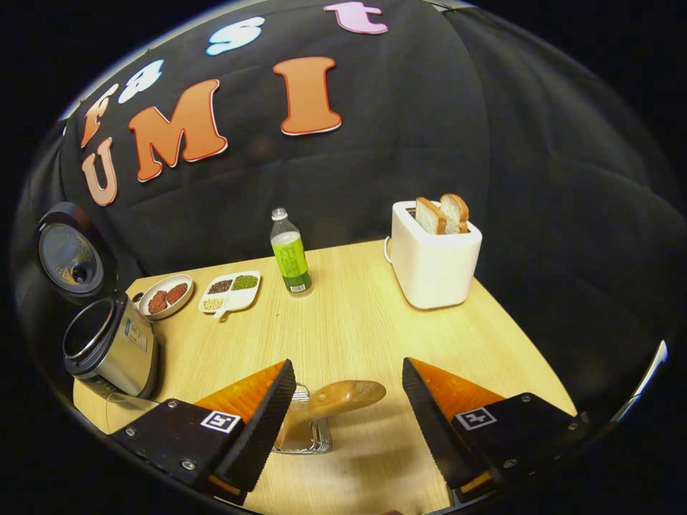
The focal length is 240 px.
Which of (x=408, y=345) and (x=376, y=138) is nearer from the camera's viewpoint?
(x=408, y=345)

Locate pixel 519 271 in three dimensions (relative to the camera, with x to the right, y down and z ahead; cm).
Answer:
(58.9, 4.9, 60.0)

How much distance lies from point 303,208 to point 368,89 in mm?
455

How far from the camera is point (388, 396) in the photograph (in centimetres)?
26.0

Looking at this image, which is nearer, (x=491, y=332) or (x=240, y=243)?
(x=491, y=332)

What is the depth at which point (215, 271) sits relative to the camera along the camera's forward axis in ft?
2.149

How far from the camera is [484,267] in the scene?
77.1cm

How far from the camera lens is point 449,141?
1.878 ft

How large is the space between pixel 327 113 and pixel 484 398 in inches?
27.32

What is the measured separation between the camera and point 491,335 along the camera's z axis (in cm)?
31.5

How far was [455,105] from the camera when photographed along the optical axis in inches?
19.82

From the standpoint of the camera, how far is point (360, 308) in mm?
441

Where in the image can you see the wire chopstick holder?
(305,433)

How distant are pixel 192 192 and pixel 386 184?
60.9 cm

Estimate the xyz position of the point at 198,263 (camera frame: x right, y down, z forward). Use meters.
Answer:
(-0.532, 0.022, 0.722)

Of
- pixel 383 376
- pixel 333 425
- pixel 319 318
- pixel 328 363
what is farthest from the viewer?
pixel 319 318

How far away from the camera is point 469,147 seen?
0.583 metres

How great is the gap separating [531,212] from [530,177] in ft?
0.405
